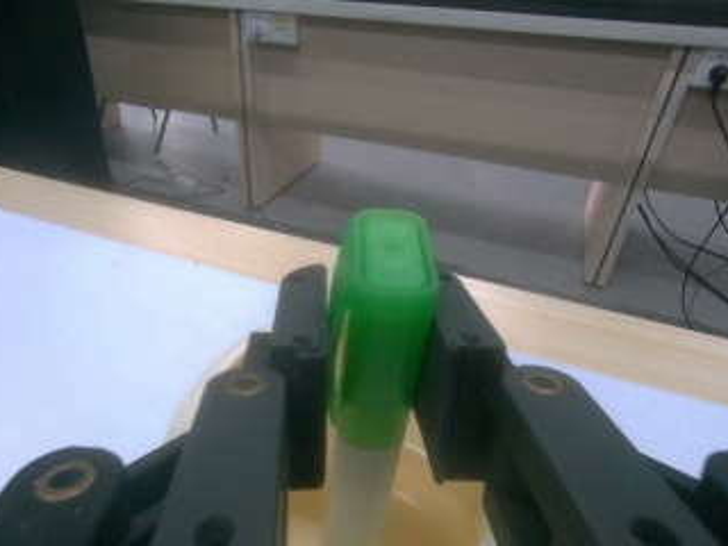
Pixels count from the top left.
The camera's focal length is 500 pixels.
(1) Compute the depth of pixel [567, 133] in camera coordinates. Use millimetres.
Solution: 1386 millimetres, roughly.
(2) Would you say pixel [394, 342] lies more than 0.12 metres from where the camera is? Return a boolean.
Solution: False
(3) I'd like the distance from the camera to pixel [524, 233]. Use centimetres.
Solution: Approximately 186.6 centimetres.
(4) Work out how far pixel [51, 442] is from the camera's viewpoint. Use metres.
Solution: 0.220 metres.
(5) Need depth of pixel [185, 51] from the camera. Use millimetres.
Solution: 1586 millimetres.
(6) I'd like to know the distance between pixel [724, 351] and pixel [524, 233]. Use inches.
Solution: It comes to 61.9 inches.
